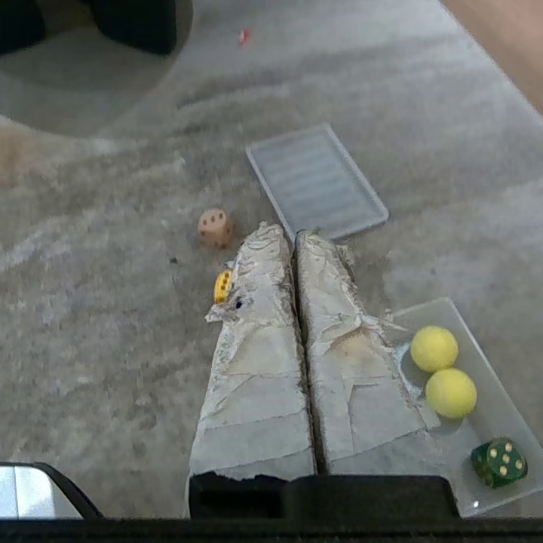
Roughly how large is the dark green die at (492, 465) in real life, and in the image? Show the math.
Actual size ~ 6.2 cm
Edge pixels: (475, 473), (521, 453)
Size in the image = sqrt((521 - 475)**2 + (473 - 453)**2) = 50 px
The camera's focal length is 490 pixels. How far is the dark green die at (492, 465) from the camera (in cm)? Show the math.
Distance = focal length * actual size / size in the image = 490 * 6.2 / 50 = 60.8 cm
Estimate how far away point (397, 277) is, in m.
0.819
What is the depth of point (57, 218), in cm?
93.4
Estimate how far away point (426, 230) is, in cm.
86.7
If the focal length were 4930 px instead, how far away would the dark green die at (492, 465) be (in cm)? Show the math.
Distance = focal length * actual size / size in the image = 4930 * 6.2 / 50 = 611.3 cm
